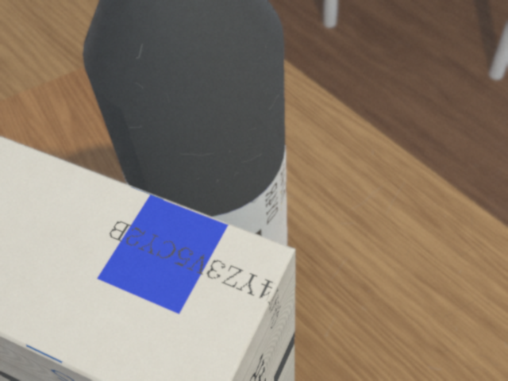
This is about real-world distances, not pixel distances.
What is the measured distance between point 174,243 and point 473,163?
1.239m

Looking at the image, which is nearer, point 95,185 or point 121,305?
point 121,305

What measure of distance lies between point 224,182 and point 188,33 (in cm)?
8.2

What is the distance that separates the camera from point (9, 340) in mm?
172

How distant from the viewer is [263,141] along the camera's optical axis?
316 mm

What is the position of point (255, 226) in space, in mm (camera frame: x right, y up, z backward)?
(1, -19, -368)

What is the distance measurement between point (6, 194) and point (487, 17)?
1530 millimetres

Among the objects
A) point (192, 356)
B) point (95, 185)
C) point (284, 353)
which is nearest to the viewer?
point (192, 356)

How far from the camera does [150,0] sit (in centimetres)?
25.5

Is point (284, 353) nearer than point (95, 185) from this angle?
No

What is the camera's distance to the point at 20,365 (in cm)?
19.8

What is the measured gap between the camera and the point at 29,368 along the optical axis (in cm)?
19.5

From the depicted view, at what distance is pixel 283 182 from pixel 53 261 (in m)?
0.207

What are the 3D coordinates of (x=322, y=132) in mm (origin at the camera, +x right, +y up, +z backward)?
(56, 47, -565)

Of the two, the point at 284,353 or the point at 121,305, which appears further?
the point at 284,353

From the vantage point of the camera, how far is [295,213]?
524 mm

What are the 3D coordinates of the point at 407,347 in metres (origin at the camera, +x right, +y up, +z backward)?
(0.103, -0.105, -0.463)

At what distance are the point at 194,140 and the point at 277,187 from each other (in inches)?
3.34

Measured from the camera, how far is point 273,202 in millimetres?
368

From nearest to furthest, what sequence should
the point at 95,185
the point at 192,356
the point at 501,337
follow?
the point at 192,356 → the point at 95,185 → the point at 501,337

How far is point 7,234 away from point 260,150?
0.498 feet

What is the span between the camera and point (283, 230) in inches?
16.40

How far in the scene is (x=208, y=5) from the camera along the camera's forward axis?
0.853ft
